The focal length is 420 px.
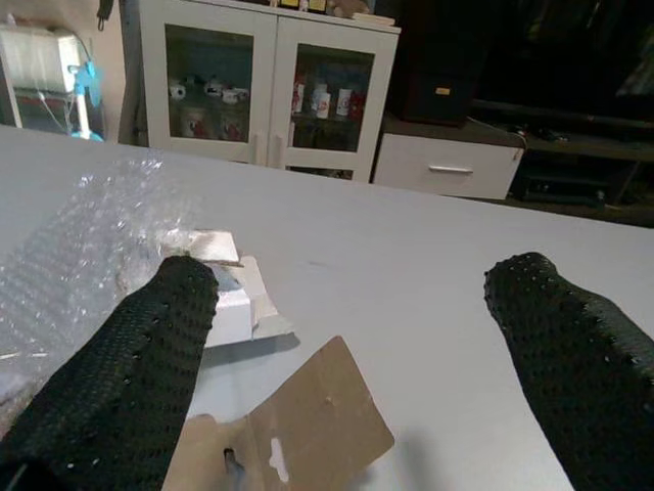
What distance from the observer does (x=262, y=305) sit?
258mm

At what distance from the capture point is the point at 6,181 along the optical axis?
36.9 centimetres

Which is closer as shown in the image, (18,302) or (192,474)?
(192,474)

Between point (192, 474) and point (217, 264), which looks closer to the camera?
point (192, 474)

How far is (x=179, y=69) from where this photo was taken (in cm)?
105.5

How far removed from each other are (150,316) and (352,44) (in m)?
1.123

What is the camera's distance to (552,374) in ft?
0.255

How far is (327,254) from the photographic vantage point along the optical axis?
1.107ft

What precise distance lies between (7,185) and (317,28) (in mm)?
866

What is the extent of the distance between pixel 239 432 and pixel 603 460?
6.15 inches

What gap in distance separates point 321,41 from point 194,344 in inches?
43.30

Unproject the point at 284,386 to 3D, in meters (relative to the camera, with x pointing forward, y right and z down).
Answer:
(0.192, -0.020, 0.067)

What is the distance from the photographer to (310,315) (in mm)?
268

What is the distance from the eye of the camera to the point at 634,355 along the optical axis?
6.2 cm

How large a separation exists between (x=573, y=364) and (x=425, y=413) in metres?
0.153

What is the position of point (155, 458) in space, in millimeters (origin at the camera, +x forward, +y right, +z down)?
(68, -28, 36)

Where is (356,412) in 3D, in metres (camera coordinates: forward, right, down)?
(0.163, 0.012, 0.068)

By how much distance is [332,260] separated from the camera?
0.331 metres

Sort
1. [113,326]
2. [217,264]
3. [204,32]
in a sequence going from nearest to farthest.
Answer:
1. [113,326]
2. [217,264]
3. [204,32]

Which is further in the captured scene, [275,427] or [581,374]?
[275,427]

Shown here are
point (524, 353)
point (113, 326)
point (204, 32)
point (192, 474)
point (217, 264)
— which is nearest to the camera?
point (113, 326)

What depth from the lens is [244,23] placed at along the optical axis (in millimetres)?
1005

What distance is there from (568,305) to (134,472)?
7.8 cm
